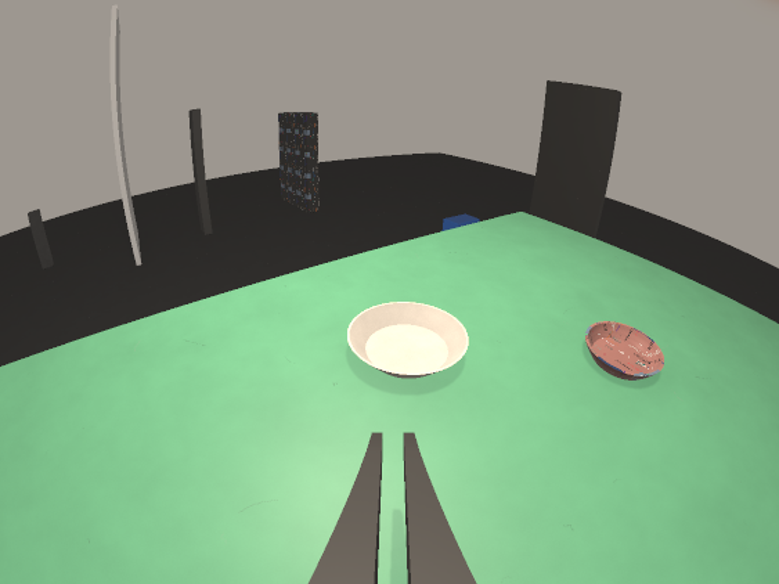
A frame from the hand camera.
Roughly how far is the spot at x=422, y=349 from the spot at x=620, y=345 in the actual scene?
~19.6 centimeters.
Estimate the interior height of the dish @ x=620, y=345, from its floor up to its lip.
~1.2 centimeters.
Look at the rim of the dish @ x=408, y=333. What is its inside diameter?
~9.2 centimeters.
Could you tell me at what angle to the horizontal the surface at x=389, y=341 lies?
~0 degrees.
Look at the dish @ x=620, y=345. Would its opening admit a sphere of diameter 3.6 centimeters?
Yes.
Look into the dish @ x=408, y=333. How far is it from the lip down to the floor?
~1.5 centimeters.
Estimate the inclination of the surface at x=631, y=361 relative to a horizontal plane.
~0 degrees.
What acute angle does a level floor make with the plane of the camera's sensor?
~60 degrees.
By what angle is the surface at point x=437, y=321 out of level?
~49 degrees.
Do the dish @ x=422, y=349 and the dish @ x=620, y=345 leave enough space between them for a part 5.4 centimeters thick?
Yes.
